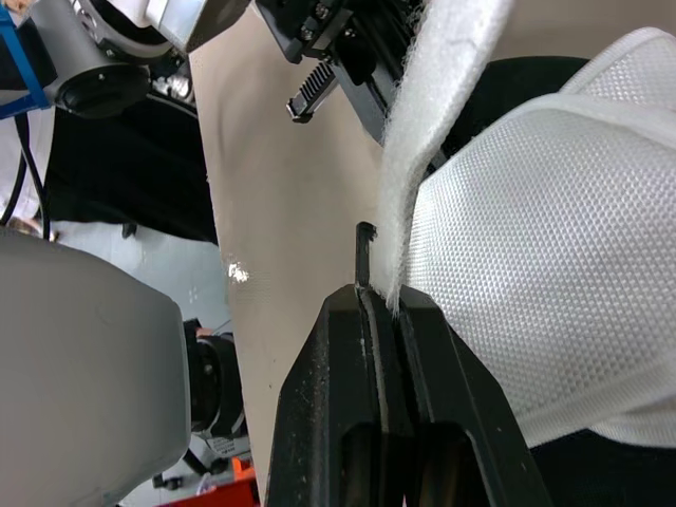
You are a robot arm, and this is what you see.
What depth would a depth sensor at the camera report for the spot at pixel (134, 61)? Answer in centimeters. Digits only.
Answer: 25.2
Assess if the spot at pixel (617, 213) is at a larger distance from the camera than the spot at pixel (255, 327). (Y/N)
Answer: N.
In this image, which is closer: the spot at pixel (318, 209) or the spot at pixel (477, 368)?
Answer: spot at pixel (477, 368)
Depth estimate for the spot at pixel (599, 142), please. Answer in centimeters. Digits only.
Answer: 9.9
